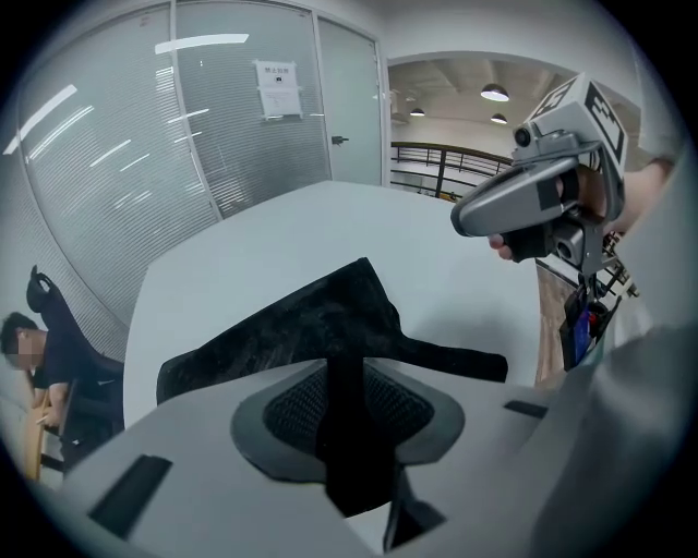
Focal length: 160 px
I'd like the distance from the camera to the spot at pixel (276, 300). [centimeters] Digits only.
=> 24.5
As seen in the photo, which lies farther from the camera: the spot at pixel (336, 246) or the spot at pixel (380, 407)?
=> spot at pixel (336, 246)
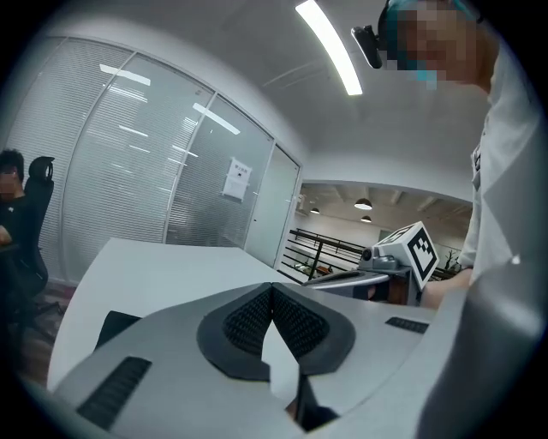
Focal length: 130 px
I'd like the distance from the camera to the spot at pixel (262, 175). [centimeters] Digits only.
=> 179.4
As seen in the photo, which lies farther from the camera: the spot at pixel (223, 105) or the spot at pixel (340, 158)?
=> spot at pixel (340, 158)
